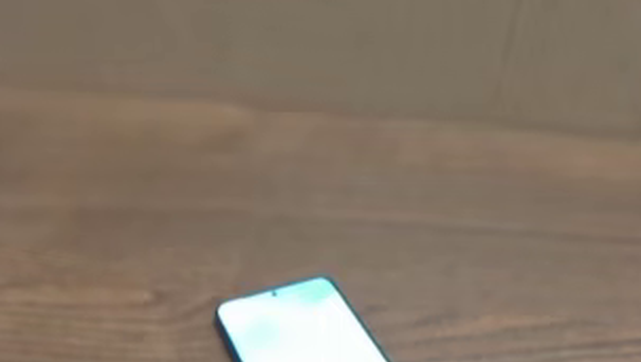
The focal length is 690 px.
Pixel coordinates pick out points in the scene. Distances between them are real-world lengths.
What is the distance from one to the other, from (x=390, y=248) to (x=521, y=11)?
247 mm

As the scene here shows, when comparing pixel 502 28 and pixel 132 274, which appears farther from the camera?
pixel 502 28

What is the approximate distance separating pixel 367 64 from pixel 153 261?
26.5cm

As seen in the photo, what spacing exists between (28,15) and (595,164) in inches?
19.22

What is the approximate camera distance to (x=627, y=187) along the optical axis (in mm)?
549

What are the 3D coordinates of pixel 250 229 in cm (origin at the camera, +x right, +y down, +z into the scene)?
(-4.7, 3.4, 47.0)

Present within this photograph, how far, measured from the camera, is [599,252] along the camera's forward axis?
475mm

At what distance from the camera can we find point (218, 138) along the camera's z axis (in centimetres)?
56.8

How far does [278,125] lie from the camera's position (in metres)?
0.591

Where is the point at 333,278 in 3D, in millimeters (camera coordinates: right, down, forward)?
(9, 62, 433)

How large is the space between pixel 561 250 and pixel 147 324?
0.928ft

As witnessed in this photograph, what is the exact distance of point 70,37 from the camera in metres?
0.590

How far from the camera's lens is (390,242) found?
1.537ft

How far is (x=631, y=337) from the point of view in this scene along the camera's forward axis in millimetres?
406

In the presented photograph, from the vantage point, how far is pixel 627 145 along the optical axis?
61.1 cm

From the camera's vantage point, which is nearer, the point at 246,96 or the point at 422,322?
the point at 422,322

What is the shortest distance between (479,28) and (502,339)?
288mm

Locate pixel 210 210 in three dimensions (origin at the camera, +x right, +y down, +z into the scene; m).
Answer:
(-0.076, 0.021, 0.486)

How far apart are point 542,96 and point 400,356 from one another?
1.066 feet

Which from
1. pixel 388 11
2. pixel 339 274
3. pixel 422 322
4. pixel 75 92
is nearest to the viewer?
pixel 422 322

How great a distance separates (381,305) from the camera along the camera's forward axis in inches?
16.34

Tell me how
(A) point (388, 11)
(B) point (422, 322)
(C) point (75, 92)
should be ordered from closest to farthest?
(B) point (422, 322)
(A) point (388, 11)
(C) point (75, 92)

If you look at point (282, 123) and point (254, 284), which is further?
point (282, 123)
